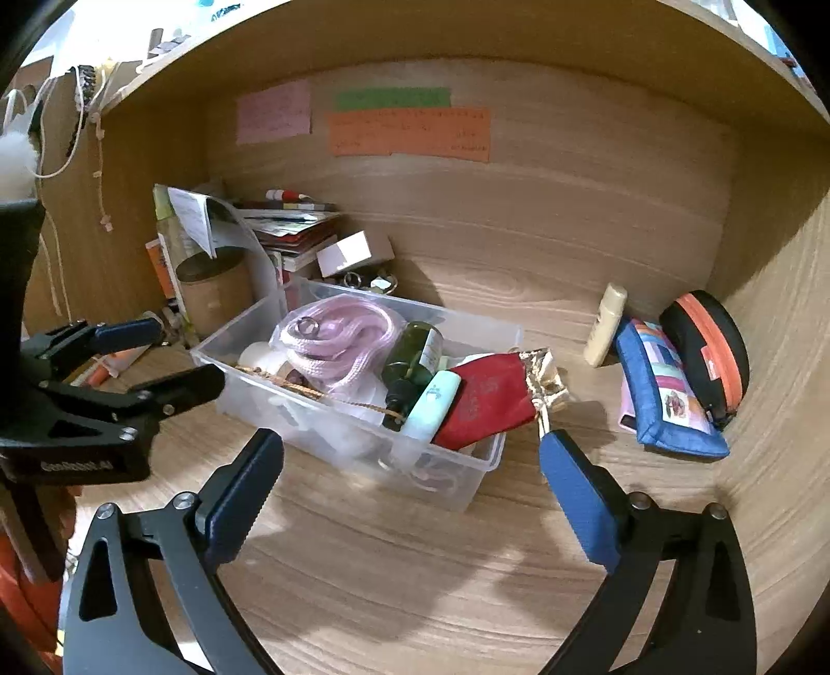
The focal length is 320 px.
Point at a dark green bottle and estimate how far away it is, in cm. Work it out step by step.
Location: (410, 366)
Opposite edges: (389, 356), (431, 378)
Size in the image = √((431 − 389)² + (378 − 356)²) = 47 px
Real size ≈ 3.7 cm
Distance = focal length × real size ÷ size in the image = 320 × 3.7 ÷ 47 = 25.2 cm
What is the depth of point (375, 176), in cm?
36.6
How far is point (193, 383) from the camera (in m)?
0.12
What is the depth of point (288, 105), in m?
0.33
